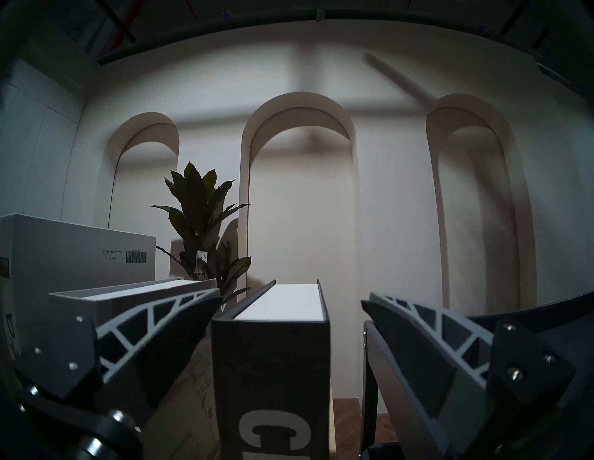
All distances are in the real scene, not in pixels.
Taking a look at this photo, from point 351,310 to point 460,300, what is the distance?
0.791m

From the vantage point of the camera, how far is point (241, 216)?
1.554 metres

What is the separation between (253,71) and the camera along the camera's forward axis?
1.632 m

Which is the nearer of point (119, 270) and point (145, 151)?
point (119, 270)

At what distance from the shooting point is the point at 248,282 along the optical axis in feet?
5.354

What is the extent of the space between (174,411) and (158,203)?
6.369 feet

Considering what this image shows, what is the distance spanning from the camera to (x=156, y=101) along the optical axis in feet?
5.540

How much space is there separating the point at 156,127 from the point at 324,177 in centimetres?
156.6

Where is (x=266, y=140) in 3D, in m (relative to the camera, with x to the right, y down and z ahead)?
(-0.215, -0.712, 1.751)

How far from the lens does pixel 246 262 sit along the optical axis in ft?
4.479

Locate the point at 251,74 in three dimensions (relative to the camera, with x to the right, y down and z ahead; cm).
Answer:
(-33.2, -121.7, 163.0)

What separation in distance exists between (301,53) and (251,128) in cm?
72.8

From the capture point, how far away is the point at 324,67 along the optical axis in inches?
62.23

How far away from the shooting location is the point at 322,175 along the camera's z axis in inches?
65.72

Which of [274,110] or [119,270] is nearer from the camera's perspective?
[119,270]

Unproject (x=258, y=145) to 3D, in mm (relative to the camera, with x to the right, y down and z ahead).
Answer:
(-278, -674, 1753)

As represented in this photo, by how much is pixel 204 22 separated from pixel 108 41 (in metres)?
2.009

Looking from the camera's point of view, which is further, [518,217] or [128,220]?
[128,220]

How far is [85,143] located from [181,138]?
42.15 inches

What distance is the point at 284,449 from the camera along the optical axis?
0.252ft

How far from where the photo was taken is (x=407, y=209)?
1.395 meters

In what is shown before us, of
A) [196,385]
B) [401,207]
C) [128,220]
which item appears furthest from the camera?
[128,220]

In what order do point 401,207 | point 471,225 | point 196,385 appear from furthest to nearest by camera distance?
point 471,225 > point 401,207 > point 196,385
